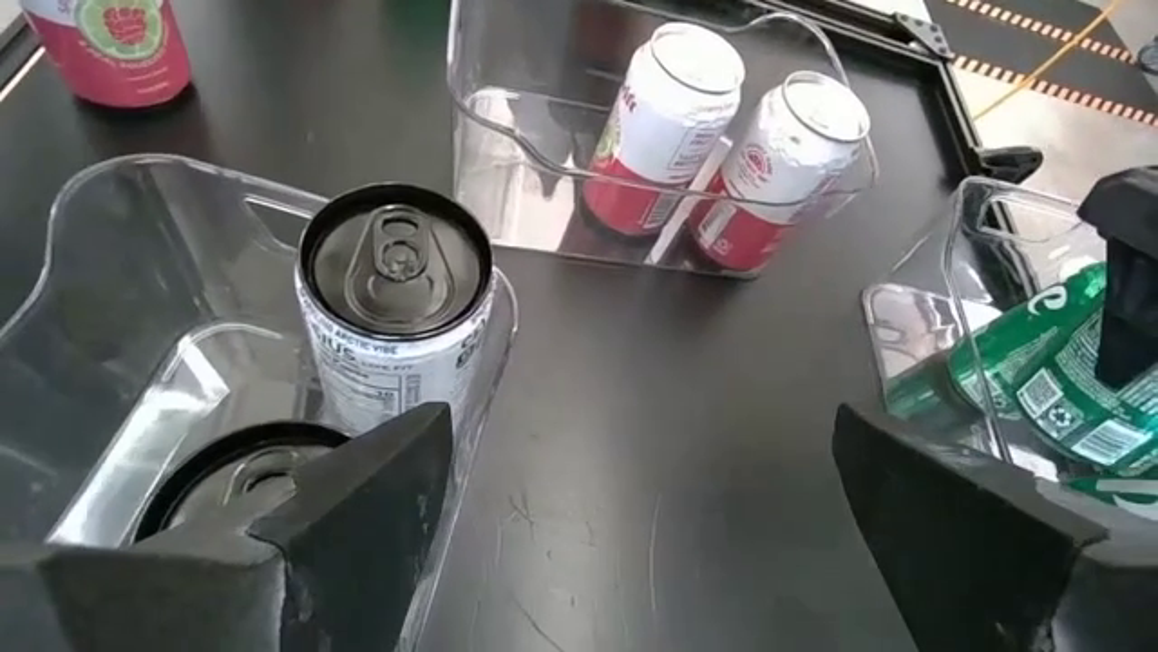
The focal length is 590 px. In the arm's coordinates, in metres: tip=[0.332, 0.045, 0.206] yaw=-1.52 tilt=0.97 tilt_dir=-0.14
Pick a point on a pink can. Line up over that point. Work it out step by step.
Pink can: pixel (114, 46)
Where the gripper would land: (499, 599)
Error right in the picture ~ -0.236 m
Error up in the picture ~ 0.249 m
Picture right, in the arm's axes = (cos(yaw), sin(yaw)) = (cos(-1.52), sin(-1.52)) = (0.051, -0.999)
Picture up, in the arm's axes = (-sin(yaw), cos(yaw)) = (0.999, 0.051)
Move = error right * picture right + error up * picture up = -0.236 * (0.051, -0.999) + 0.249 * (0.999, 0.051) = (0.237, 0.248) m
New position = tip + move = (0.332, 0.045) + (0.237, 0.248) = (0.569, 0.293) m
Distance to move = sqrt(0.237**2 + 0.248**2) = 0.343 m
Already lined up (within 0.02 m)? 0.343 >= 0.02, so no
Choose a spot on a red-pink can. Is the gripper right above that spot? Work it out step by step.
Red-pink can: pixel (793, 153)
Where the gripper would land: (499, 599)
Error right in the picture ~ 0.128 m
Error up in the picture ~ 0.214 m
Picture right, in the arm's axes = (cos(yaw), sin(yaw)) = (cos(-1.52), sin(-1.52)) = (0.051, -0.999)
Picture up, in the arm's axes = (-sin(yaw), cos(yaw)) = (0.999, 0.051)
Move = error right * picture right + error up * picture up = 0.128 * (0.051, -0.999) + 0.214 * (0.999, 0.051) = (0.220, -0.117) m
New position = tip + move = (0.332, 0.045) + (0.220, -0.117) = (0.552, -0.072) m
Distance to move = sqrt(0.220**2 + (-0.117)**2) = 0.249 m
Lined up (within 0.02 m)? 0.249 >= 0.02, so no
